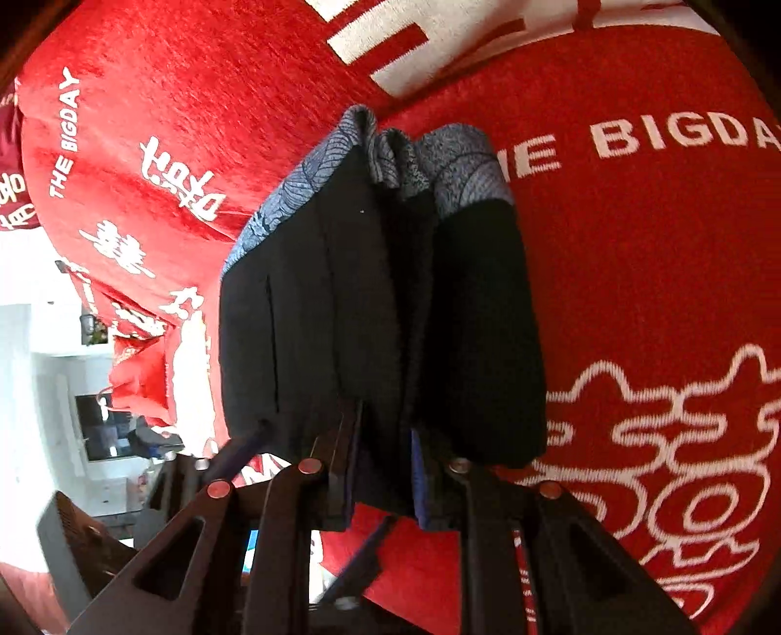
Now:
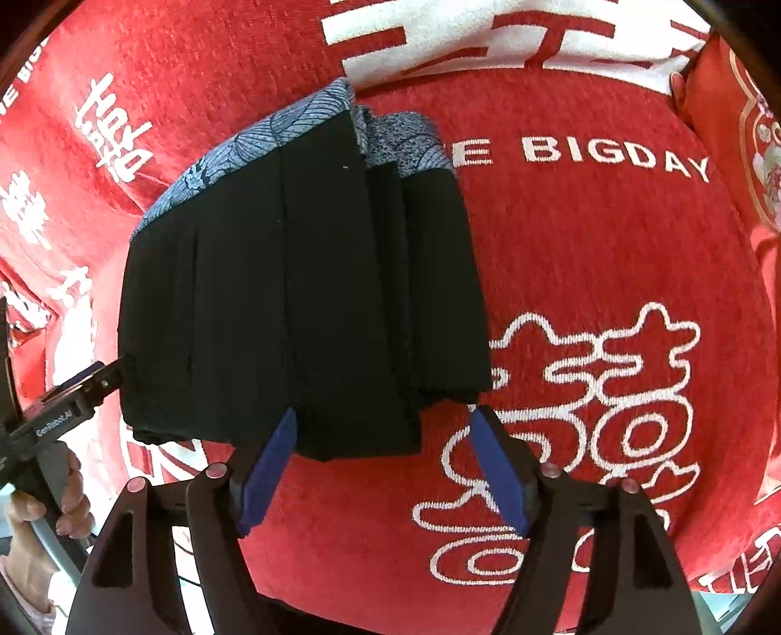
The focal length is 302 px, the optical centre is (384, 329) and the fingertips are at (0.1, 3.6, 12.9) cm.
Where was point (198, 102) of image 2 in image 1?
[248, 147]
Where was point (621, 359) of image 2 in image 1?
[702, 419]
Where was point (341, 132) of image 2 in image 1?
[356, 172]
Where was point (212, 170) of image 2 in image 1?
[269, 218]
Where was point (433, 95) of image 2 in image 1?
[485, 87]
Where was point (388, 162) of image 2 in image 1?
[420, 193]
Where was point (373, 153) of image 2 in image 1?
[405, 183]
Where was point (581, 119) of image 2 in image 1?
[653, 89]
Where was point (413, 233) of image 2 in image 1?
[463, 277]
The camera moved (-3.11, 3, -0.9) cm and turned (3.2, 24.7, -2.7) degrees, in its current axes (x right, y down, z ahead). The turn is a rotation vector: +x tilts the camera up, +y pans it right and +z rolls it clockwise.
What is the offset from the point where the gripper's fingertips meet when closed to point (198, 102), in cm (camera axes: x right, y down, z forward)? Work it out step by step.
In image 1: (248, 147)
Lens distortion: too large to triangulate
Depth ≈ 14.5 cm
Right of the camera ≈ -14.1 cm
Down from the camera ≈ -17.2 cm
From the fingertips = (right, down, depth) − fingertips = (-14.1, -17.2, 14.5) − (0.1, 3.6, 12.9) = (-14.2, -20.8, 1.6) cm
Between the fingers? no
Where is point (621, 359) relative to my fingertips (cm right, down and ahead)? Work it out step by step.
In image 1: (702, 419)
Lens distortion: too large to triangulate
Depth ≈ 11.3 cm
Right of the camera ≈ 11.6 cm
Down from the camera ≈ 1.4 cm
From the fingertips = (right, down, depth) − fingertips = (11.6, 1.4, 11.3) − (0.1, 3.6, 12.9) = (11.5, -2.2, -1.6) cm
Between the fingers? no
